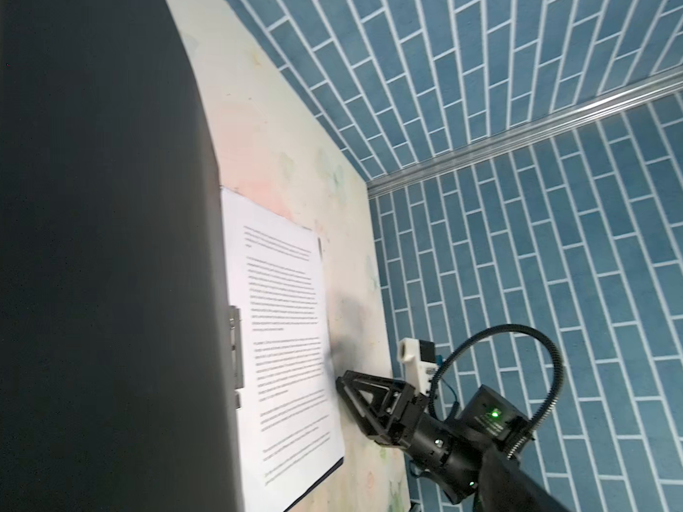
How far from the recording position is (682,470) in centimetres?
57.7

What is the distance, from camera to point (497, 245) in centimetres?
77.9

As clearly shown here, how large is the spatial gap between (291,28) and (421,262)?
548 mm

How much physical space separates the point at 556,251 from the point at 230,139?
0.696 m

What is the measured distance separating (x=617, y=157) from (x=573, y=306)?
0.304 meters

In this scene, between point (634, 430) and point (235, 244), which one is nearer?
point (235, 244)

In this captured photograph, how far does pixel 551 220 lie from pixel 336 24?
58.0 centimetres

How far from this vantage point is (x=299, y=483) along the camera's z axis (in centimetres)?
33.6

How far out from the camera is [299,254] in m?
0.447

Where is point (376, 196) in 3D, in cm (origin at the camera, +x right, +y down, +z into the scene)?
(9.2, -15.0, 93.0)

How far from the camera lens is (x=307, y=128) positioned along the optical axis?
564 millimetres

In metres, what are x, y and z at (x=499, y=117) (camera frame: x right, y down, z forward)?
(0.345, -0.282, 0.764)

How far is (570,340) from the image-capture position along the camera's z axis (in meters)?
0.680

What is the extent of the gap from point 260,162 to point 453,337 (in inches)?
23.19

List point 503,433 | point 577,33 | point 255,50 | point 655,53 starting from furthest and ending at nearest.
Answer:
point 655,53 → point 577,33 → point 255,50 → point 503,433

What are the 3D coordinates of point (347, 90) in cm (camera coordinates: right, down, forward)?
(0.8, -28.8, 63.2)

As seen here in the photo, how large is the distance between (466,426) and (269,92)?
0.479 m

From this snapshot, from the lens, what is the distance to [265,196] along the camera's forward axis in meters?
0.397

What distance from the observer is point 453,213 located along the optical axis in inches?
32.93

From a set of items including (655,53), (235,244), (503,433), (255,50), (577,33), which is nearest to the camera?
(235,244)

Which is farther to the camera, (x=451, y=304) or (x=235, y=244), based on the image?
(x=451, y=304)

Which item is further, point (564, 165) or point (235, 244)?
point (564, 165)

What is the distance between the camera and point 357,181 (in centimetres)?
78.0
